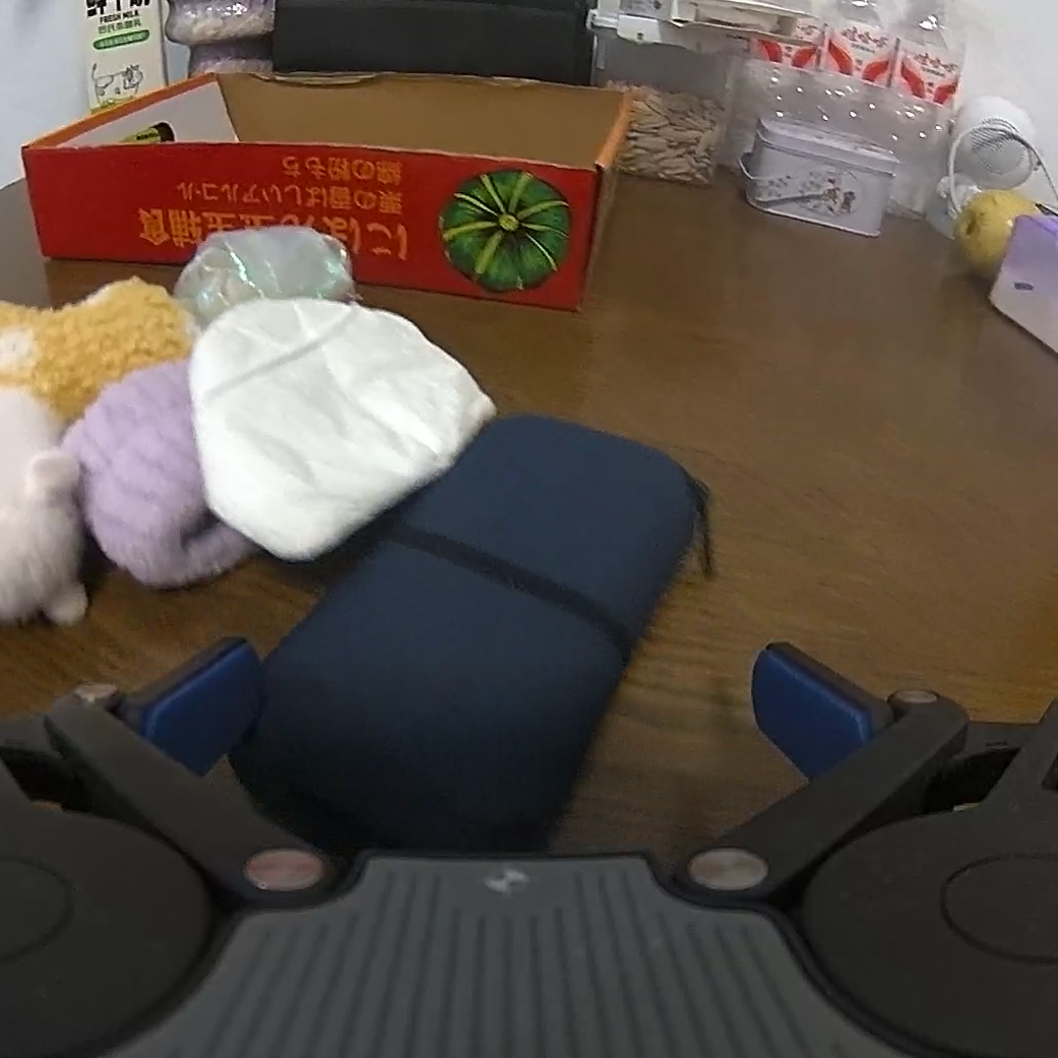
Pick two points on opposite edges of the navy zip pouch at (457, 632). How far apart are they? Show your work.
True size ~ 6.9 cm
Edge pixels: (338, 571), (607, 709)
Size in pixels = sqrt((607 - 338)**2 + (709 - 571)**2) = 302 px
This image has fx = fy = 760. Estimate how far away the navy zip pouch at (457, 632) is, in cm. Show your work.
Distance = focal length * true size / size in pixels = 760 * 6.9 / 302 = 17.4 cm
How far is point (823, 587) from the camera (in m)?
0.22
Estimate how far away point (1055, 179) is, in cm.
52.1
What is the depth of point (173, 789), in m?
0.07
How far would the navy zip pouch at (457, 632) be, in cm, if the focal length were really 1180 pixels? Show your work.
Distance = focal length * true size / size in pixels = 1180 * 6.9 / 302 = 27.0 cm
